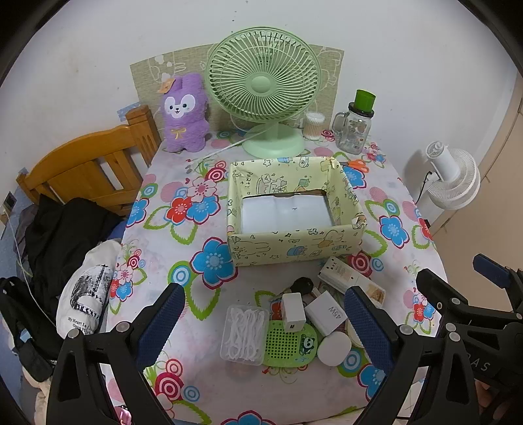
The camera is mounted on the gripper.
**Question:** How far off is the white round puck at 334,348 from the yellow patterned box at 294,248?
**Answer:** Around 16.3 centimetres.

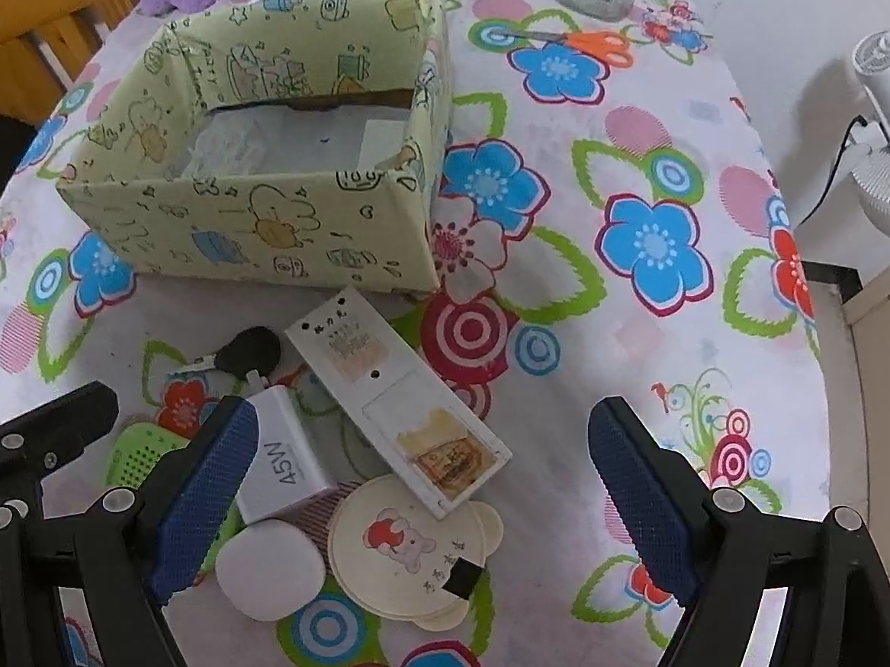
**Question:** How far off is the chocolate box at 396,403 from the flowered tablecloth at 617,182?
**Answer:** Around 20.1 centimetres.

